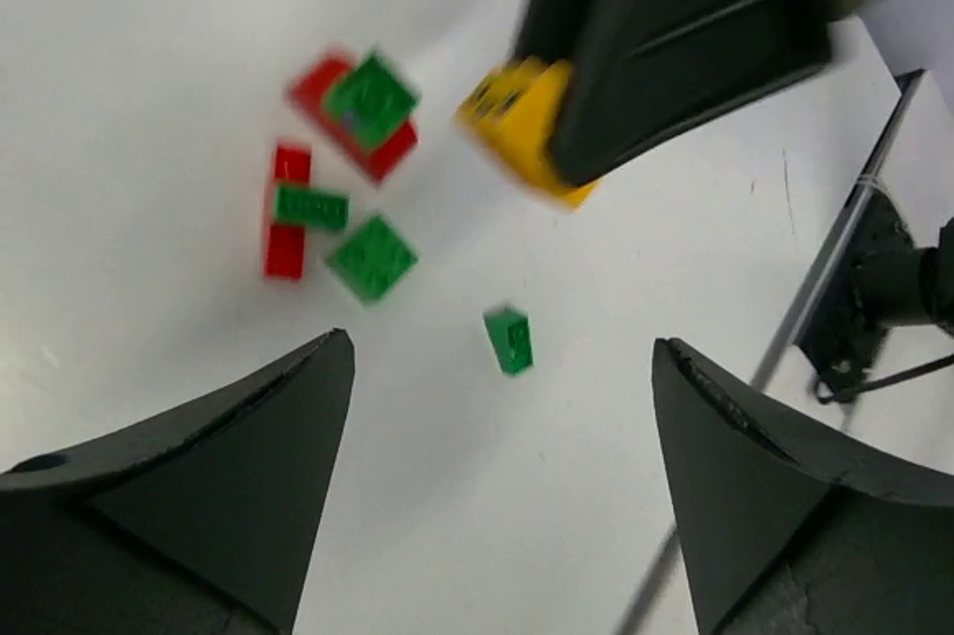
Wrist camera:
(1) Can you tell how far the small yellow plastic brick located at (512, 111) is from the camera?
Solution: roughly 6.5 inches
(2) Can you tell how far the green brick located at (372, 259) is from the camera?
Solution: roughly 12.7 inches
(3) I'd like to know the distance between the green brick located at (372, 259) and the small yellow plastic brick located at (512, 111).
Solution: roughly 7.0 inches
